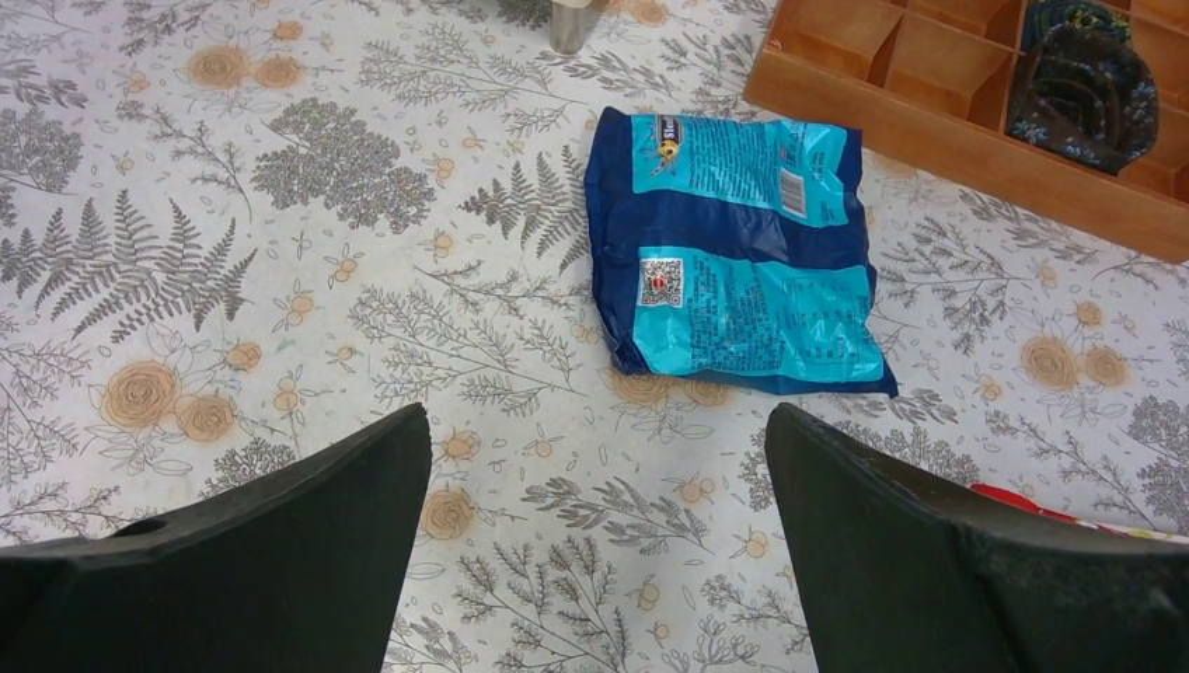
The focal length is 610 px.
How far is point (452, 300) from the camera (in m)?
0.379
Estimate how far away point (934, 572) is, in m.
0.075
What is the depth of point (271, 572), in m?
0.078
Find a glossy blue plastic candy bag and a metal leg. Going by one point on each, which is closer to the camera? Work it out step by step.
Glossy blue plastic candy bag: pixel (724, 209), depth ≈ 37.3 cm
Metal leg: pixel (562, 27), depth ≈ 43.9 cm
Comparison: 37.3 < 43.9
Closer to the camera: glossy blue plastic candy bag
